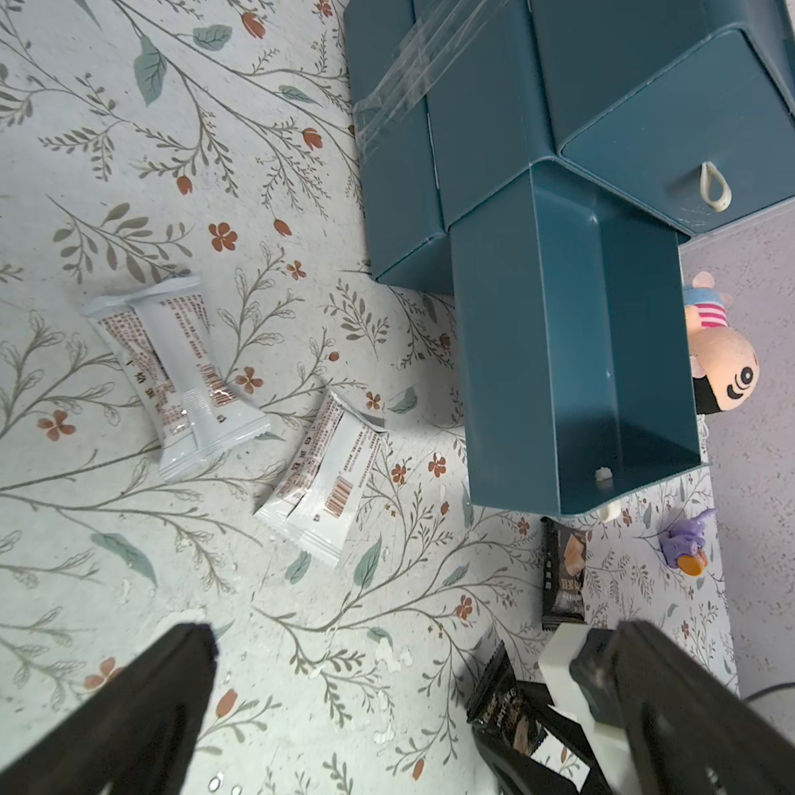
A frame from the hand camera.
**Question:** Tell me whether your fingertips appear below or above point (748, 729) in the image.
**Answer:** above

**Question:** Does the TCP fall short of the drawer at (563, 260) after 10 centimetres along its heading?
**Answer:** yes

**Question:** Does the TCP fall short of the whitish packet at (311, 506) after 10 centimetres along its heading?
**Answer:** yes

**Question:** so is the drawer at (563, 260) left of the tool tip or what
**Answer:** no

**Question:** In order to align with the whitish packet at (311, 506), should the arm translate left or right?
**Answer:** left

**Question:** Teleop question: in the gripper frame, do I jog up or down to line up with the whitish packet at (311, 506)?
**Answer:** down

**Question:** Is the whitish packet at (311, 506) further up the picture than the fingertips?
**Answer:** yes

